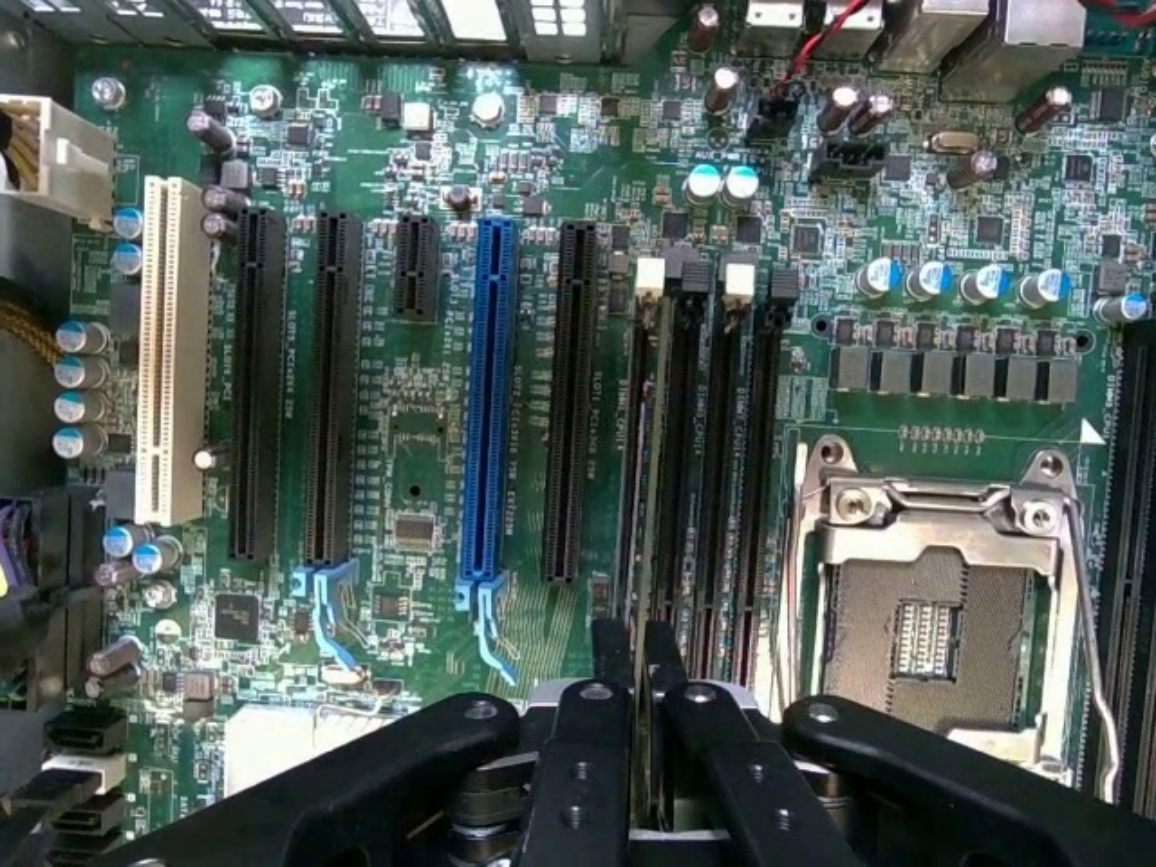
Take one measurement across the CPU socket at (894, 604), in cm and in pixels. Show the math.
Actual span ≈ 7.7 cm
Opposite edges: (781, 597), (1078, 617)
Apparent span = sqrt((1078 - 781)^2 + (617 - 597)^2) = 298 px
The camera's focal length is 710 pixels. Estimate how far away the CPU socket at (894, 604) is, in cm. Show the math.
Distance from the camera = focal length * actual span / apparent span = 710 * 7.7 / 298 = 18.3 cm
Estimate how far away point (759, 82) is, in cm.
17.9
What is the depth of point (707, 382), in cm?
18.2
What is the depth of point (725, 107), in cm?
17.9
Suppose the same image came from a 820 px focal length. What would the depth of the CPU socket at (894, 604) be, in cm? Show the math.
Distance from the camera = focal length * actual span / apparent span = 820 * 7.7 / 298 = 21.2 cm
